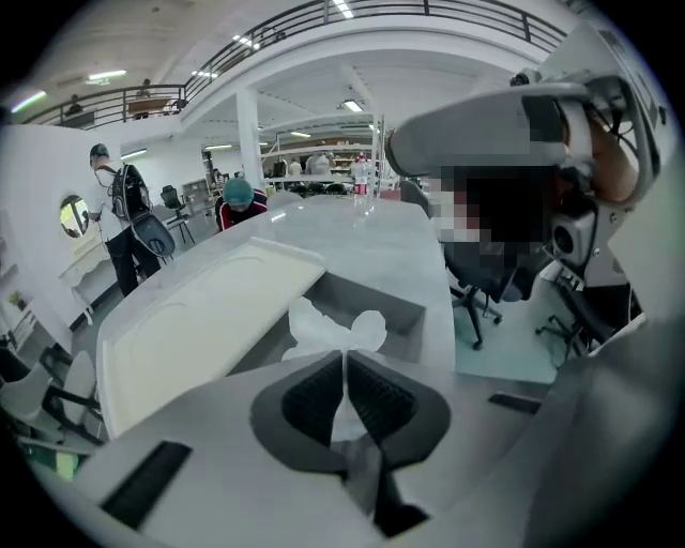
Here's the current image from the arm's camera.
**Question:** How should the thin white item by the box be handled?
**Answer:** Gently, with a light grip.

**Question:** What's the distance from my viewpoint to the surface at (440, 328) in cm? Format: JSON
**Answer:** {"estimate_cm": 19.5}

**Question:** From this vantage point, how far off is the surface at (244, 300) in cm? Format: JSON
**Answer:** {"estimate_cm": 14.5}

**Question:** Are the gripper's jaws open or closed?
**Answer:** The gripper's jaws look closed or very nearly closed at their tips.

**Question:** which is nearer, the open box near (378, 306) or the surface at (262, 157)
Format: JSON
**Answer:** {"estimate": "open box near (378, 306)"}

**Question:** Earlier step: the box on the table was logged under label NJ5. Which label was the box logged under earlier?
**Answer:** The box was logged under label NJ5.

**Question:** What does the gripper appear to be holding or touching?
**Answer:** It appears to be pinching a thin, floppy white item.

